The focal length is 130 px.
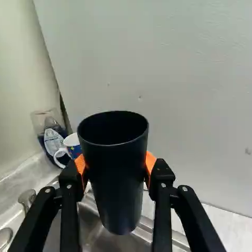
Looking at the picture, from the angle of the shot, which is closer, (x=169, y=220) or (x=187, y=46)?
(x=169, y=220)

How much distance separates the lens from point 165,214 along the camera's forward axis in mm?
98

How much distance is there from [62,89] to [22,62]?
0.13m

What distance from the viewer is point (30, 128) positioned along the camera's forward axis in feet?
1.28

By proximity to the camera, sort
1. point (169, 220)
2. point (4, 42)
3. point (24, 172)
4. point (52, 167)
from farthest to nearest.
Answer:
point (52, 167)
point (24, 172)
point (4, 42)
point (169, 220)

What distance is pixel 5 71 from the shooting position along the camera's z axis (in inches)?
12.46

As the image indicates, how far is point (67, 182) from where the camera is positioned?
11.4 cm

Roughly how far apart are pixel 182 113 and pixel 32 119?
432mm

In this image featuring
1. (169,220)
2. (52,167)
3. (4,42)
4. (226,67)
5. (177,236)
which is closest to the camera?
(169,220)

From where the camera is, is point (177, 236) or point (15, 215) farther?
point (15, 215)

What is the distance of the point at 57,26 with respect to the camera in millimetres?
315

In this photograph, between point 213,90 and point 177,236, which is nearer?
point 213,90

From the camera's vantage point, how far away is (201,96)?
0.24 metres

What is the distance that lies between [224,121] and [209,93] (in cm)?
5.9

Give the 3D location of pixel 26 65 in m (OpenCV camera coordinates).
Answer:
(-0.303, -0.185, 0.359)

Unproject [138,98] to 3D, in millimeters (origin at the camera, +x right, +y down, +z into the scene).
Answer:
(27, -63, 293)

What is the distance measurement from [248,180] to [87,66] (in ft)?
1.43

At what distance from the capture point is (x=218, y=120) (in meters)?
0.24

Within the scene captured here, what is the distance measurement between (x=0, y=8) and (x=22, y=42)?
85 mm

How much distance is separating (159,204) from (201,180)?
252 millimetres

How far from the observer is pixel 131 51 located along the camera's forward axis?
0.26 m

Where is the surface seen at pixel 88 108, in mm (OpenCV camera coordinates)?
(-116, -54, 378)

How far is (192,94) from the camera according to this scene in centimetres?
24.3
